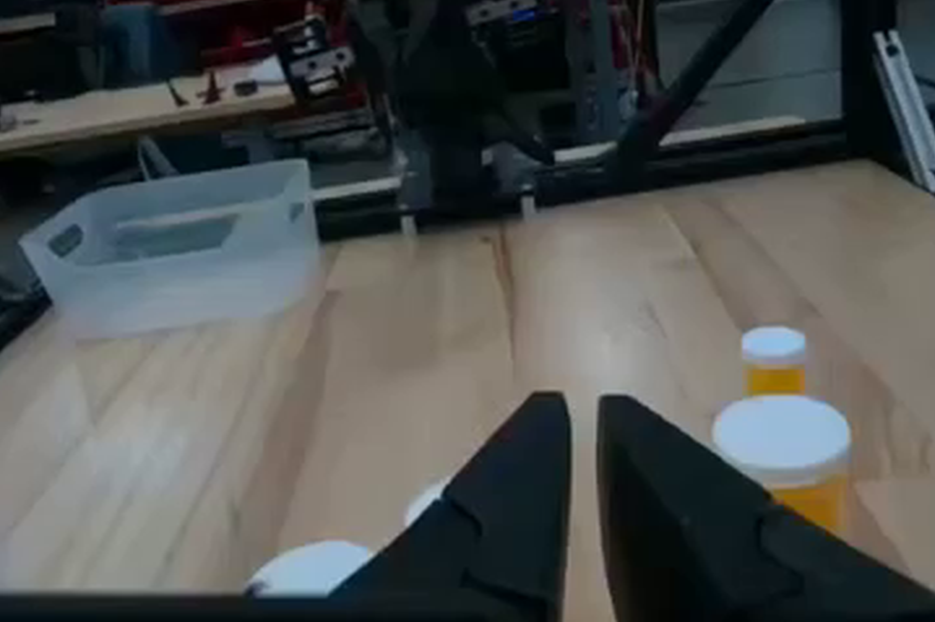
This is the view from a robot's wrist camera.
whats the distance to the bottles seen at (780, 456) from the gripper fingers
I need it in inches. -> 7.4
